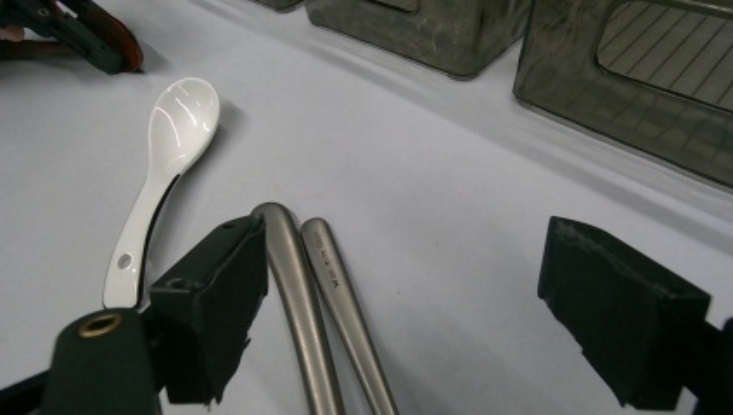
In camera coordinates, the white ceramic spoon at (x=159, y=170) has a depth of 0.187 m.
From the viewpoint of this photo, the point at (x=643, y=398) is 0.066 m away.
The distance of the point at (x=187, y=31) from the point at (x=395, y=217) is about 0.266 m.
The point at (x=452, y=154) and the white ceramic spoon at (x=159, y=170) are 0.145 m apart.
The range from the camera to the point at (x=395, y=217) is 0.164 m.
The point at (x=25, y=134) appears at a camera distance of 0.249 m.
